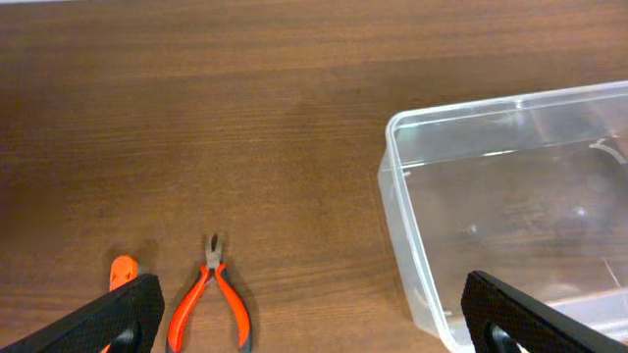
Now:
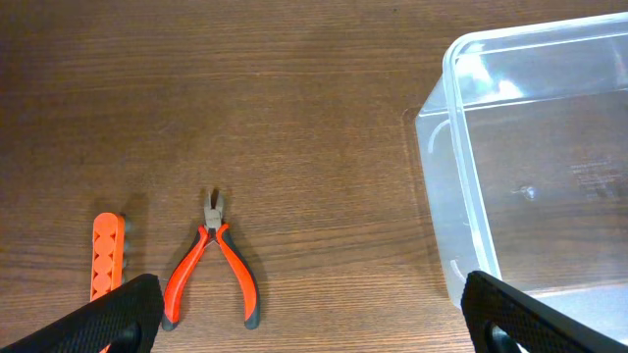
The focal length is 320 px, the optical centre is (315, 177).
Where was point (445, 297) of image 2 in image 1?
[411, 322]
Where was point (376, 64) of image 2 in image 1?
[345, 131]
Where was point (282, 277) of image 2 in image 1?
[271, 309]
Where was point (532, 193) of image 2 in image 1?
[475, 230]
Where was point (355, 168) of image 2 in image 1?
[331, 214]
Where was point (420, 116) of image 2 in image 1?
[382, 171]
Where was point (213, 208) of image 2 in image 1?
[213, 250]
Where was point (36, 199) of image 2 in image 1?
[60, 248]
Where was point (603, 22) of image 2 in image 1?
[494, 104]
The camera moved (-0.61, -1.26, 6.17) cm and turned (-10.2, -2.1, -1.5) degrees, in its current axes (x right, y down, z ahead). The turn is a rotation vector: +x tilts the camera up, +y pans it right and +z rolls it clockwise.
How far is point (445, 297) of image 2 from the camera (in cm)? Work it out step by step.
In image 1: (411, 322)
Lens distortion: small
With the camera's turn undone = (411, 322) rotated by (10.2, 2.1, 1.5) degrees = (415, 261)
Parallax in y = 261 - 297 = -36 px
Pixels from centre = 261 - 177 = 84 px
Depth = (focal length * move down - pixels from centre * move ahead) / parallax = (320 * (-1.26) - 84 * 6.17) / (-36) = (-403.2 - 518.28) / (-36) = -921.48 / (-36) = 25.6 cm
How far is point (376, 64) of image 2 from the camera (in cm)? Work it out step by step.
In image 1: (345, 131)
Lens distortion: small
With the camera's turn undone = (345, 131) rotated by (10.2, 2.1, 1.5) degrees = (360, 71)
Parallax in x = 360 - 376 = -16 px
Pixels from centre = 360 - 315 = 45 px
Depth = (focal length * move right - pixels from centre * move ahead) / parallax = (320 * (-0.61) - 45 * 6.17) / (-16) = (-195.2 - 277.65) / (-16) = -472.85 / (-16) = 29.6 cm
